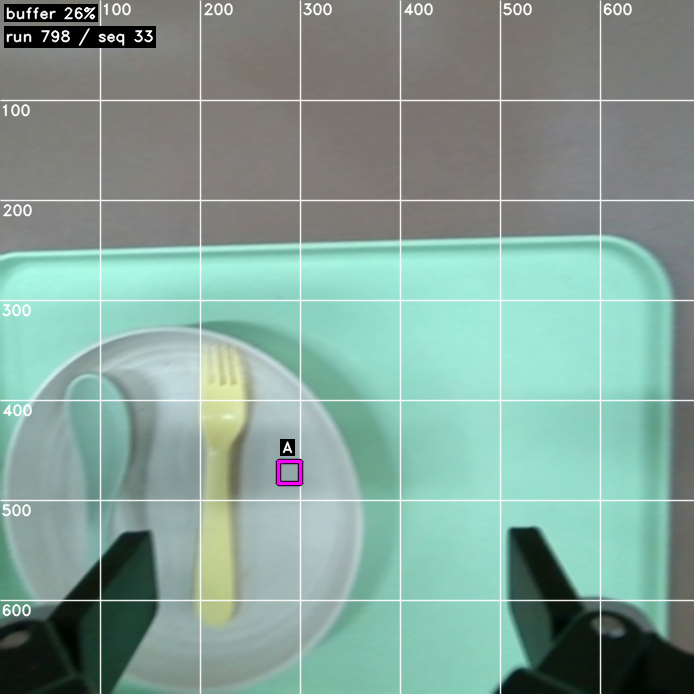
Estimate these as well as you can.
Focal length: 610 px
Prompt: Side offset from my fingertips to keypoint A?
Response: From here, 33 mm left.

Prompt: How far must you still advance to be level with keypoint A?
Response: Roughly 164 mm ahead of the tips.

